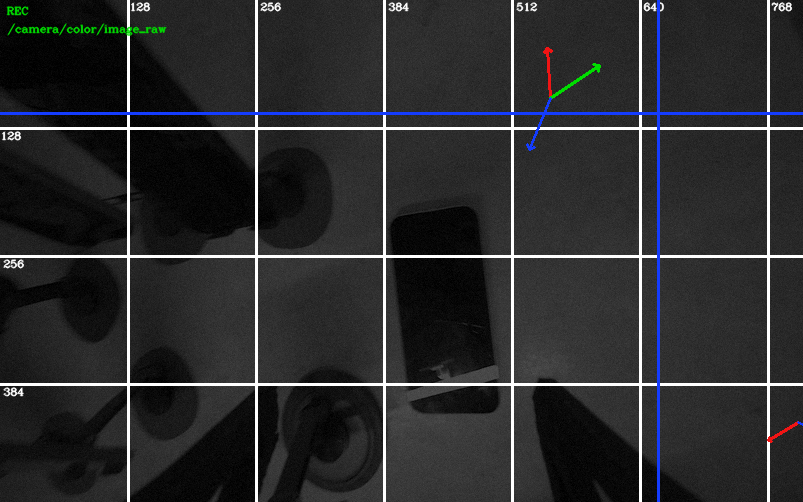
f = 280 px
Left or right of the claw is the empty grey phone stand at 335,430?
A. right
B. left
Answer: B. left
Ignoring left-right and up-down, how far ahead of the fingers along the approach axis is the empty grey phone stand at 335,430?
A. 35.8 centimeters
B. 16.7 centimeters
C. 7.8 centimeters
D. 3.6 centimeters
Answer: C. 7.8 centimeters
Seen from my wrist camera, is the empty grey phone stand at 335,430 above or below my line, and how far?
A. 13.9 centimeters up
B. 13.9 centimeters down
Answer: B. 13.9 centimeters down
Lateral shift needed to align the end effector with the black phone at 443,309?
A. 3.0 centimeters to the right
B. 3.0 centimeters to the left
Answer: A. 3.0 centimeters to the right
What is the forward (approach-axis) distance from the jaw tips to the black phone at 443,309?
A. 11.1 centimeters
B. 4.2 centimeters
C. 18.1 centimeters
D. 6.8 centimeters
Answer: A. 11.1 centimeters
